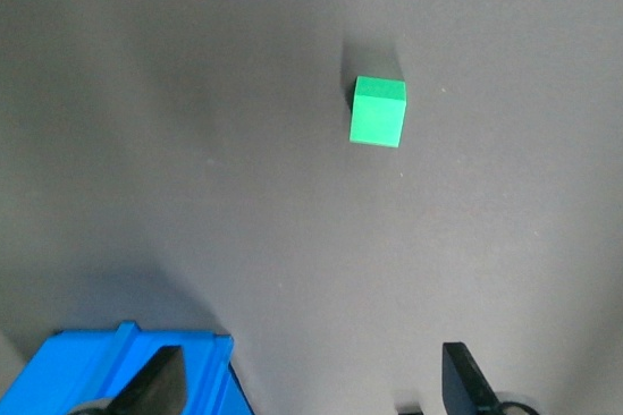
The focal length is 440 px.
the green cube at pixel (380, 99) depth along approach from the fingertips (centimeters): 14.0
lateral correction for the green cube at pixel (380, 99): right
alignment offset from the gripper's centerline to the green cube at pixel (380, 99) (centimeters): right by 3.5 / up by 12.2
